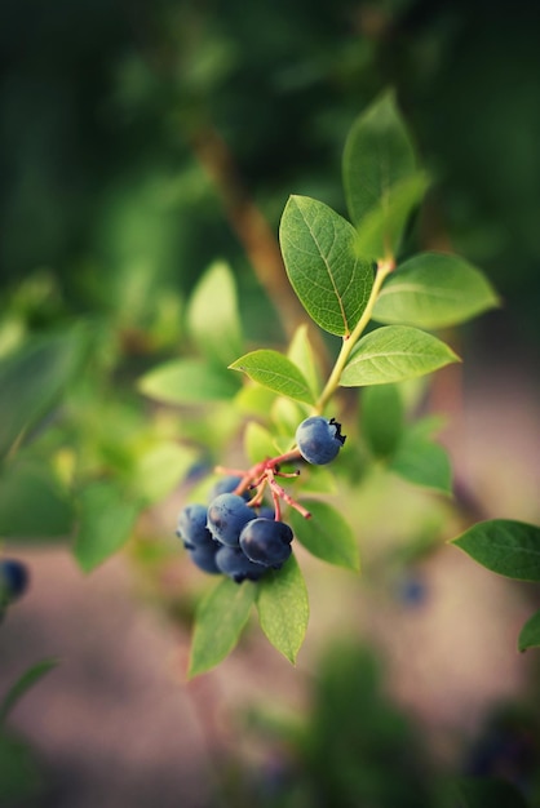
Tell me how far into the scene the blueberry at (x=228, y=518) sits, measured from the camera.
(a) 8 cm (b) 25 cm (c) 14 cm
(b) 25 cm
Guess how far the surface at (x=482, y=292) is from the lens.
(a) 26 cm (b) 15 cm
(a) 26 cm
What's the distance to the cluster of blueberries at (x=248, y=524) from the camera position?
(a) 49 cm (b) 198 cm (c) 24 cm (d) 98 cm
(c) 24 cm
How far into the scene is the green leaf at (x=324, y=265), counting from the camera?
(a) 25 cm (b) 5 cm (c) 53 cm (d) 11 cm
(a) 25 cm
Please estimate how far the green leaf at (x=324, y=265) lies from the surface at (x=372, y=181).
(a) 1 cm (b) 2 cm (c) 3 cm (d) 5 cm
(c) 3 cm
